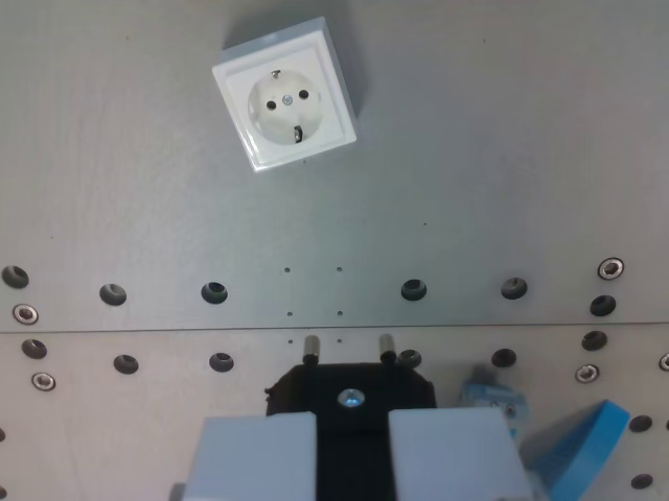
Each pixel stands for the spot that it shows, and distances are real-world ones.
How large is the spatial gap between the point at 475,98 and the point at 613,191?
0.371 feet

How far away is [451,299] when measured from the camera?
447mm

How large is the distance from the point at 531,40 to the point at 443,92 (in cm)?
5.6

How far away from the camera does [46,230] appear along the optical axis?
16.37 inches

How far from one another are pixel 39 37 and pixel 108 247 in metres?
0.135

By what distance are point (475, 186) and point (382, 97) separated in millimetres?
85

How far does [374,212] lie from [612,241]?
0.162m

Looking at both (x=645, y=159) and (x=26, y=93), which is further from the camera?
(x=645, y=159)

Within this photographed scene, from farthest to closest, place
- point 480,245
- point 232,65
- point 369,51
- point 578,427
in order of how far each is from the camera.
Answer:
point 578,427 > point 480,245 > point 369,51 > point 232,65

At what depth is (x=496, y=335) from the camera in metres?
0.463

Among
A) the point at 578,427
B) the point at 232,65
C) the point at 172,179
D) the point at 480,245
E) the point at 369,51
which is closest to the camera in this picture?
the point at 232,65

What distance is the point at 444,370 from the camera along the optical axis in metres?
0.477

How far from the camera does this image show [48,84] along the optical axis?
369mm

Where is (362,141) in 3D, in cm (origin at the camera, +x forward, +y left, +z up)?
(39.1, -1.5, 7.1)

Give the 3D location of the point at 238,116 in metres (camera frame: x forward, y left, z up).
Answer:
(0.331, 0.052, 0.073)

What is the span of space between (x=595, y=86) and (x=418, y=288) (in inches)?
6.67

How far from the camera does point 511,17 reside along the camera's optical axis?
1.178 feet

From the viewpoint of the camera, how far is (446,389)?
1.595 feet

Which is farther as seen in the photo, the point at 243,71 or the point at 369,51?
the point at 369,51

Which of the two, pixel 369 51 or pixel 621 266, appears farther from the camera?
pixel 621 266

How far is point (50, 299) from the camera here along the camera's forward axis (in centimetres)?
44.2

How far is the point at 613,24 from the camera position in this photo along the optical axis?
363 mm

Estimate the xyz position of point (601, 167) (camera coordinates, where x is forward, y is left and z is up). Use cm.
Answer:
(40.3, -16.7, 5.6)
